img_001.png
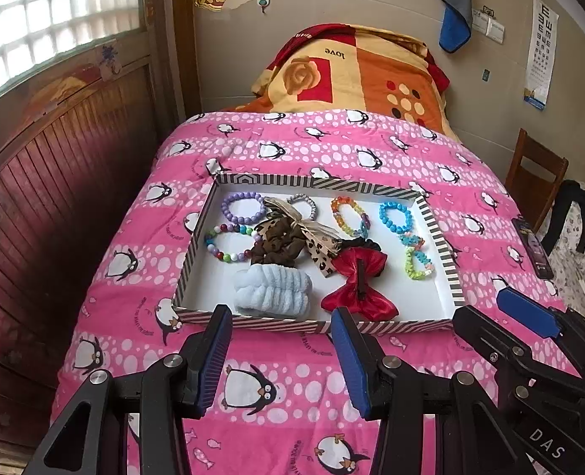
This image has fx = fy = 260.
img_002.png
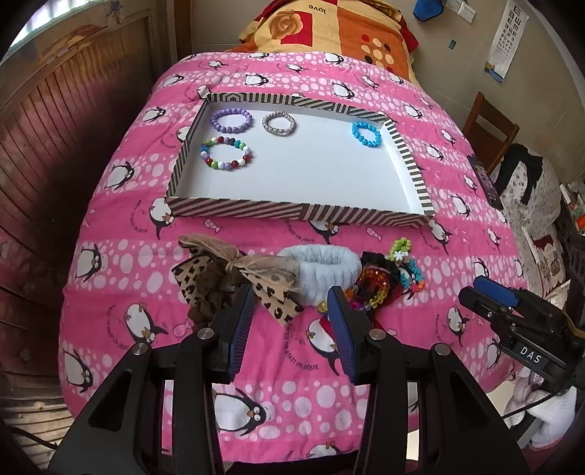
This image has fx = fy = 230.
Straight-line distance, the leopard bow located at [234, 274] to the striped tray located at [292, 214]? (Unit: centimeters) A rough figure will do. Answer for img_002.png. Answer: About 9 centimetres
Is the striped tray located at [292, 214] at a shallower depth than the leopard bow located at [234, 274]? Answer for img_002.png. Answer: No
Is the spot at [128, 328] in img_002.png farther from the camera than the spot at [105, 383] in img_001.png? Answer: Yes
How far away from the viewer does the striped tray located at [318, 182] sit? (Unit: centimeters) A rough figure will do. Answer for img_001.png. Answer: About 39 centimetres
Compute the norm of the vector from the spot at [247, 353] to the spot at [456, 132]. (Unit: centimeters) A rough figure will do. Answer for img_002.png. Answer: About 71 centimetres
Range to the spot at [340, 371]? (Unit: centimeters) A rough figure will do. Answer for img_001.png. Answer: About 24 centimetres
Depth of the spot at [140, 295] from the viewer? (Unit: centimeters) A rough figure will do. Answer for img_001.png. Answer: About 27 centimetres
